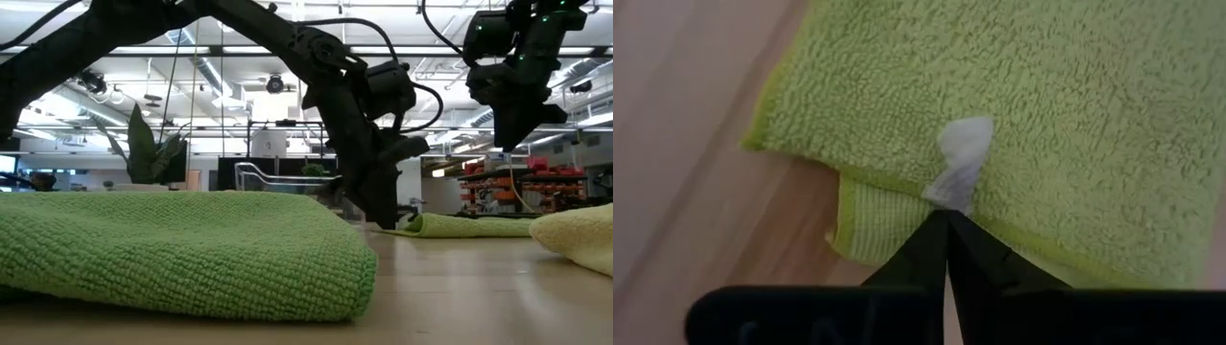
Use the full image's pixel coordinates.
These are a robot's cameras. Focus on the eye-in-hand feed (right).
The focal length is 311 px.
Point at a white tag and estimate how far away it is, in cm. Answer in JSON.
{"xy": [943, 194], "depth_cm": 10.1}
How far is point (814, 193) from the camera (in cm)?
9.1
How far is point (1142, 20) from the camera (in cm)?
11.1
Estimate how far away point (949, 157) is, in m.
0.100
